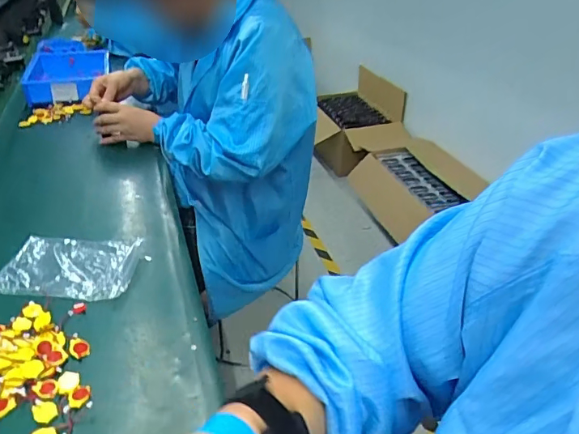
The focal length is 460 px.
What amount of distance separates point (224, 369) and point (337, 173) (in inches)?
47.95

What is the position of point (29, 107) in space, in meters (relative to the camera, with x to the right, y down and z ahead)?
(-0.667, -0.282, 1.148)

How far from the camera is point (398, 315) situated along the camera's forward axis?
1.110 feet

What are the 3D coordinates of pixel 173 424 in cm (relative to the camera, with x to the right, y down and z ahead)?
(-10.9, 19.5, 42.5)

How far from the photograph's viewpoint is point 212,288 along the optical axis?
1133 mm

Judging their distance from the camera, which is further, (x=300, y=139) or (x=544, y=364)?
(x=300, y=139)

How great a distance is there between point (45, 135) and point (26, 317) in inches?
24.88

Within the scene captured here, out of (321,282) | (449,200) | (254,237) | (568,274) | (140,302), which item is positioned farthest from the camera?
(449,200)

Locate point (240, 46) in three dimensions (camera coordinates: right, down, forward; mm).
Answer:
(-91, -312, 842)

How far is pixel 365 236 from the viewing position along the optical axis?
1.884 m

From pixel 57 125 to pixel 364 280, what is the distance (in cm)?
99.3

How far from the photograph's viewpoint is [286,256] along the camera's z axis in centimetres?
115.9

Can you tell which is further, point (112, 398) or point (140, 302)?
point (140, 302)

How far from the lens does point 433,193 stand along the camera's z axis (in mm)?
1849

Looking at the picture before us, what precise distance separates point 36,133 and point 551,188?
3.574 feet

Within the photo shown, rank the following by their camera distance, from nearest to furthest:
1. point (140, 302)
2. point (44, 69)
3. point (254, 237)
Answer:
point (140, 302)
point (254, 237)
point (44, 69)

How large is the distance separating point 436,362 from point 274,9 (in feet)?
2.443

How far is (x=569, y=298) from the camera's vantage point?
23.5 cm

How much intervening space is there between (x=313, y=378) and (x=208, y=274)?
82.1 cm

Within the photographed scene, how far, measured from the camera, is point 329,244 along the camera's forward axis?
1.868 m

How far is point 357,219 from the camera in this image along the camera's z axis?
78.07 inches

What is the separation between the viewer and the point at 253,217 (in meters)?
1.069

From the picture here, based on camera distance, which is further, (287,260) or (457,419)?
(287,260)
